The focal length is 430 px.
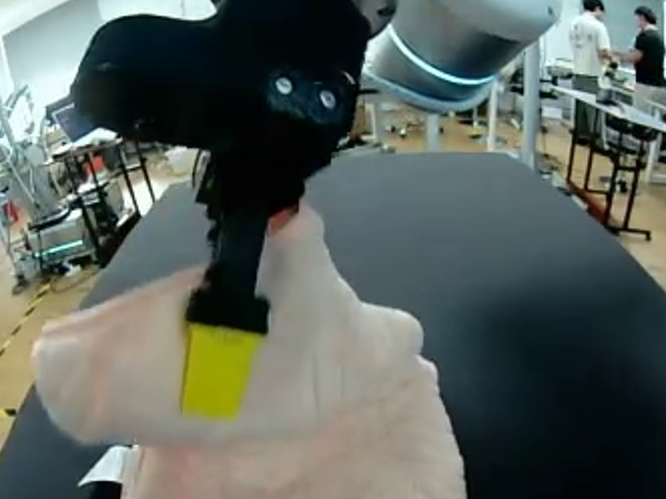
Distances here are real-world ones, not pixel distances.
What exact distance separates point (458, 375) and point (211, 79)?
0.264m

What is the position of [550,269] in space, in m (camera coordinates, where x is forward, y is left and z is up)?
(0.421, -0.235, -0.011)

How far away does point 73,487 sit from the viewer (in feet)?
0.735

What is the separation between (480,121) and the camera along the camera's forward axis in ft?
12.715

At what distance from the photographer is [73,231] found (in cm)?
211.4

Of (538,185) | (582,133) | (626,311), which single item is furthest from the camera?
(582,133)

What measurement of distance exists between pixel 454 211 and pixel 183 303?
46.7 cm

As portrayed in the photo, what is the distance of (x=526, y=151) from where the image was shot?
2395 mm

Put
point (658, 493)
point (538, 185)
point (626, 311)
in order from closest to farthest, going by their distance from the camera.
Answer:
point (658, 493), point (626, 311), point (538, 185)

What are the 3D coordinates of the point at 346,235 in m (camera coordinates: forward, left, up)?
(0.509, -0.016, 0.017)

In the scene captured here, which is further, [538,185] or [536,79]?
[536,79]

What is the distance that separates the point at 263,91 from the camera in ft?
0.430

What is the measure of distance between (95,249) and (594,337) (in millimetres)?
2408

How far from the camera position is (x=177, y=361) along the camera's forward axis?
0.465ft

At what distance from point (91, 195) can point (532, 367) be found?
2.542 meters

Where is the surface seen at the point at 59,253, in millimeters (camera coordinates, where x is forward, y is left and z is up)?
(2135, 1588, 66)

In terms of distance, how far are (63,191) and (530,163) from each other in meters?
2.977

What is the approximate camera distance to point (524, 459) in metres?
0.228

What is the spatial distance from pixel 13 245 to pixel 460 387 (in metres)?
3.204

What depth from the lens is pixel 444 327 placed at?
1.148 ft

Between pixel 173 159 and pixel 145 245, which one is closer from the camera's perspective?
pixel 145 245

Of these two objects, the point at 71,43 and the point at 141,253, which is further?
the point at 71,43

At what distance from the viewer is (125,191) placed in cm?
281.6
